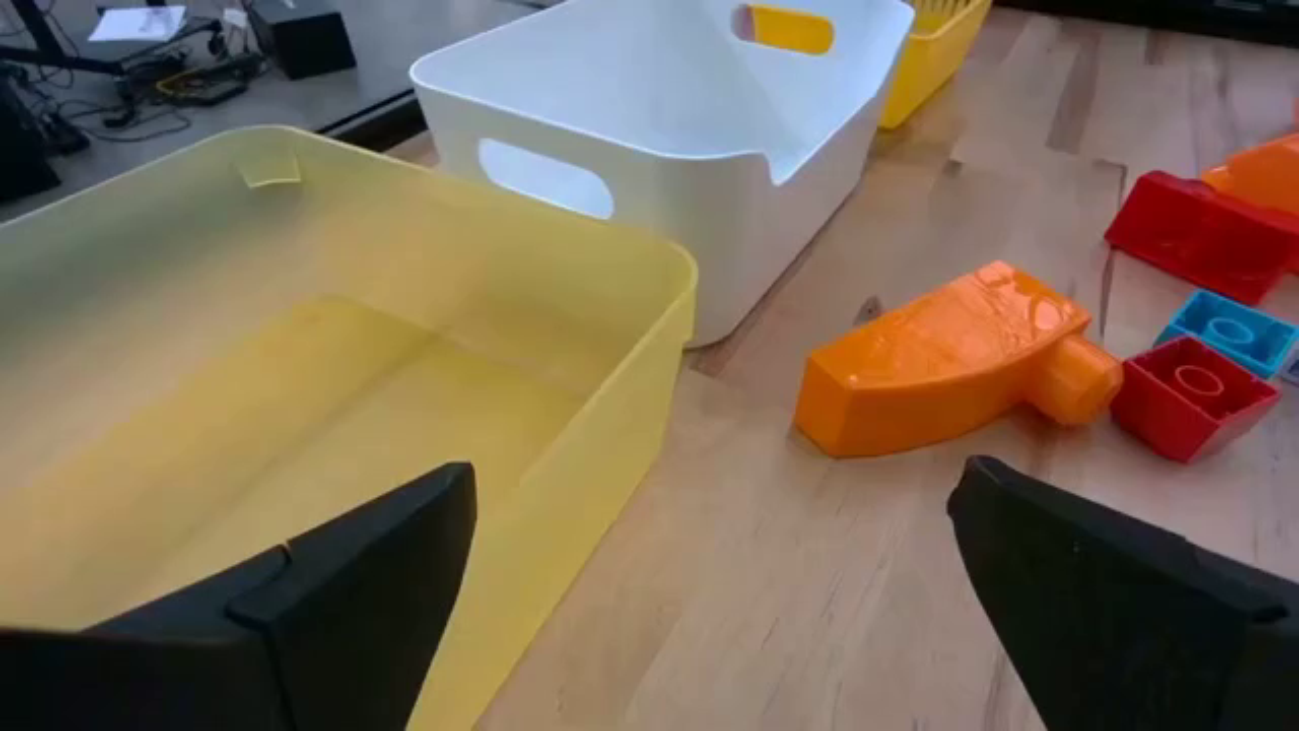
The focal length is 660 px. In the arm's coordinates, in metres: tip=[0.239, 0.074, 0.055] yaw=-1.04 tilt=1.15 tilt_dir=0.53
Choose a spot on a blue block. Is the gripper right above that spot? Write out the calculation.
Blue block: pixel (1233, 327)
Spot straight below the gripper: (695, 665)
Error right in the picture ≈ 0.187 m
Error up in the picture ≈ 0.105 m
Picture right, in the arm's axes = (cos(yaw), sin(yaw)) = (cos(-1.04), sin(-1.04)) = (0.506, -0.862)
Picture up, in the arm's axes = (-sin(yaw), cos(yaw)) = (0.862, 0.506)
Move = error right * picture right + error up * picture up = 0.187 * (0.506, -0.862) + 0.105 * (0.862, 0.506) = (0.185, -0.108) m
New position = tip + move = (0.239, 0.074) + (0.185, -0.108) = (0.424, -0.034) m
Distance to move = sqrt(0.185^2 + (-0.108)^2) = 0.214 m
Lined up (within 0.02 m)? 0.214 >= 0.02, so no
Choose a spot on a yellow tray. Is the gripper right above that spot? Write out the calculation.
Yellow tray: pixel (309, 321)
Spot straight below the gripper: (695, 665)
Error right in the picture ≈ -0.146 m
Error up in the picture ≈ 0.132 m
Picture right, in the arm's axes = (cos(yaw), sin(yaw)) = (cos(-1.04), sin(-1.04)) = (0.506, -0.862)
Picture up, in the arm's axes = (-sin(yaw), cos(yaw)) = (0.862, 0.506)
Move = error right * picture right + error up * picture up = -0.146 * (0.506, -0.862) + 0.132 * (0.862, 0.506) = (0.040, 0.193) m
New position = tip + move = (0.239, 0.074) + (0.040, 0.193) = (0.279, 0.267) m
Distance to move = sqrt(0.040^2 + 0.193^2) = 0.197 m
Lined up (within 0.02 m)? 0.197 >= 0.02, so no
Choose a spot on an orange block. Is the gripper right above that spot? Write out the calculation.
Orange block: pixel (981, 348)
Spot straight below the gripper: (695, 665)
Error right in the picture ≈ 0.090 m
Error up in the picture ≈ 0.085 m
Picture right, in the arm's axes = (cos(yaw), sin(yaw)) = (cos(-1.04), sin(-1.04)) = (0.506, -0.862)
Picture up, in the arm's axes = (-sin(yaw), cos(yaw)) = (0.862, 0.506)
Move = error right * picture right + error up * picture up = 0.090 * (0.506, -0.862) + 0.085 * (0.862, 0.506) = (0.119, -0.035) m
New position = tip + move = (0.239, 0.074) + (0.119, -0.035) = (0.358, 0.039) m
Distance to move = sqrt(0.119^2 + (-0.035)^2) = 0.124 m
Lined up (within 0.02 m)? 0.124 >= 0.02, so no
